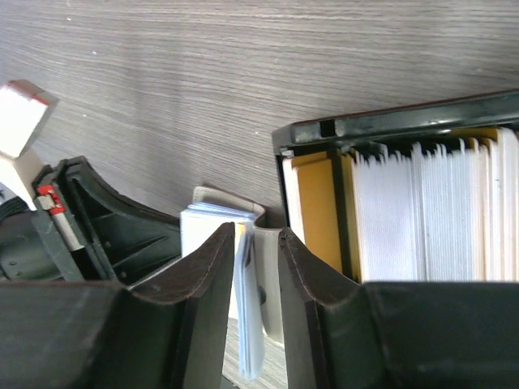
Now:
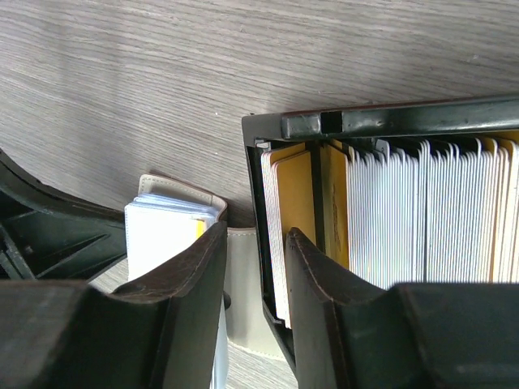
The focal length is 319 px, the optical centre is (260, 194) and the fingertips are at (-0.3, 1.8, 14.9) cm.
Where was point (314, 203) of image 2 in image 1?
[336, 204]
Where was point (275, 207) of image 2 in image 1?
[297, 207]
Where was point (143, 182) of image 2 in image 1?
[196, 193]
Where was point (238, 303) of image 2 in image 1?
[273, 299]
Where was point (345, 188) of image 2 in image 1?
[353, 188]
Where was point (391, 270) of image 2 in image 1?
[395, 262]
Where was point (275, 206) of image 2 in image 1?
[296, 206]
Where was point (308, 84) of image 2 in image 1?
[332, 103]
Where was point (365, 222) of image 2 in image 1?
[370, 218]
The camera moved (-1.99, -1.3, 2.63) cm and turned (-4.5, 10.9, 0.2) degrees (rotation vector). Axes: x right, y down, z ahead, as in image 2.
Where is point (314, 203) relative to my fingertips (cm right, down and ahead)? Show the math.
In image 1: (336, 204)
Lens distortion: small
Corrected for the turn = (336, 204) rotated by (4.5, -10.9, -0.2) degrees = (274, 179)
Parallax in x = 274 − 314 = -40 px
Pixels from centre = 274 − 260 = 14 px
Depth = (focal length × move right − pixels from centre × move ahead) / parallax = (319 × (-1.99) − 14 × 2.63) / (-40) = (-634.81 − 36.82) / (-40) = -671.63 / (-40) = 16.8 cm
Right of the camera = (x − centre x) × depth / focal length = (314 − 260) × 16.8 / 319 = 2.8 cm
Down from the camera = (y − centre y) × depth / focal length = (203 − 194) × 16.8 / 319 = 0.5 cm
From the fingertips = (right, down, depth) − fingertips = (2.8, 0.5, 16.8) − (-0.3, 1.8, 14.9) = (3.1, -1.3, 1.9) cm
Between the fingers? no
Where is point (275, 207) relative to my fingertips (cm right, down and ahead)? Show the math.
In image 1: (297, 207)
Lens distortion: small
Corrected for the turn = (297, 207) rotated by (4.5, -10.9, -0.2) degrees = (236, 182)
Parallax in x = 236 − 275 = -39 px
Pixels from centre = 236 − 260 = -24 px
Depth = (focal length × move right − pixels from centre × move ahead) / parallax = (319 × (-1.99) − (-24) × 2.63) / (-39) = (-634.81 − (-63.12)) / (-39) = -571.69 / (-39) = 14.7 cm
Right of the camera = (x − centre x) × depth / focal length = (275 − 260) × 14.7 / 319 = 0.7 cm
Down from the camera = (y − centre y) × depth / focal length = (207 − 194) × 14.7 / 319 = 0.6 cm
From the fingertips = (right, down, depth) − fingertips = (0.7, 0.6, 14.7) − (-0.3, 1.8, 14.9) = (1.0, -1.2, -0.2) cm
Between the fingers? maybe
